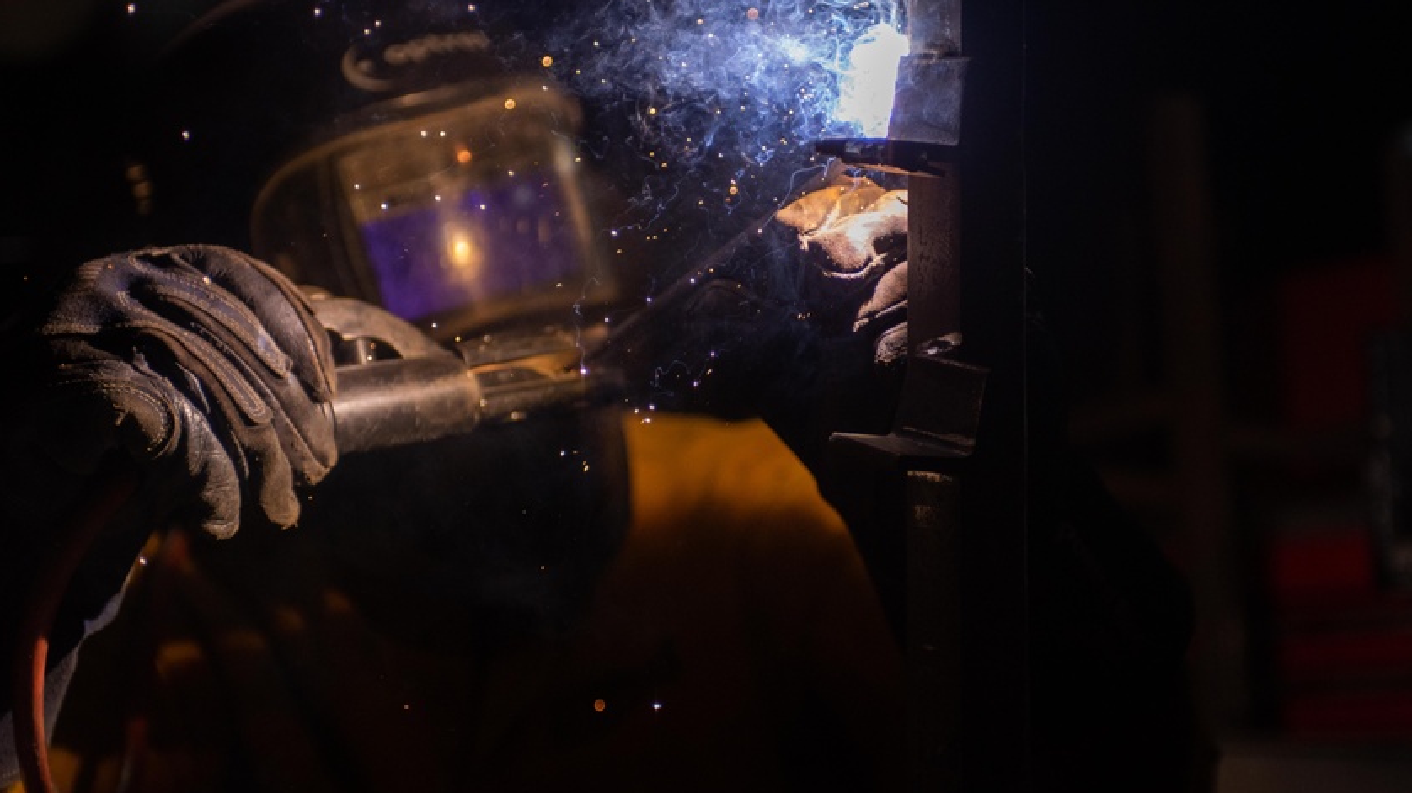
> Find the real distance, not the image one, between the helmet lens seen at (438,212) and the welding helmet seen at (413,236). Reply in plain English.
Taking depth into account, the helmet lens seen at (438,212) and the welding helmet seen at (413,236) are 1.6 centimetres apart.
> How far away does the leather welding glove seen at (184,383) sit from the point where this was shot? Reply in plain English.
The depth of the leather welding glove seen at (184,383) is 74.7 centimetres.
> Could you estimate how much farther pixel (545,751) is from the camera than the helmet lens seen at (438,212)? Reply in plain English.
Seen from the camera, pixel (545,751) lies further off than the helmet lens seen at (438,212) by about 16.6 centimetres.
> Ranking pixel (496,448) and pixel (278,734) by distance from the camera, which comes out farther? Reply in plain English.
Depth comparison of pixel (496,448) and pixel (278,734): the farther is pixel (278,734).
> 100 centimetres — is the welding helmet seen at (413,236) closer than that to the camera?
yes
> Find the distance between the leather welding glove seen at (184,383) and pixel (496,448). Reply in plain English.
Taking depth into account, the leather welding glove seen at (184,383) and pixel (496,448) are 13.9 centimetres apart.
